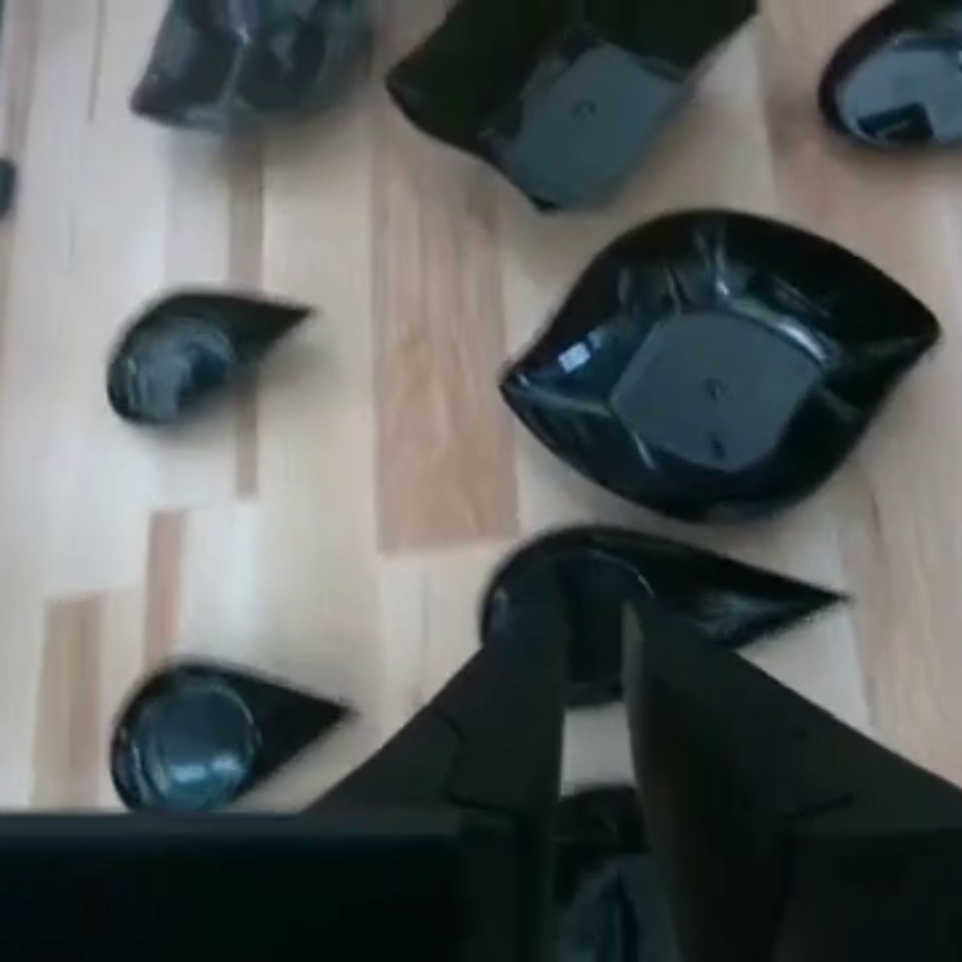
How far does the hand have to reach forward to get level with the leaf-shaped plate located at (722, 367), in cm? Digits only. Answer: 12.0
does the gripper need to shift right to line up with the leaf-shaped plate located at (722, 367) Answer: yes
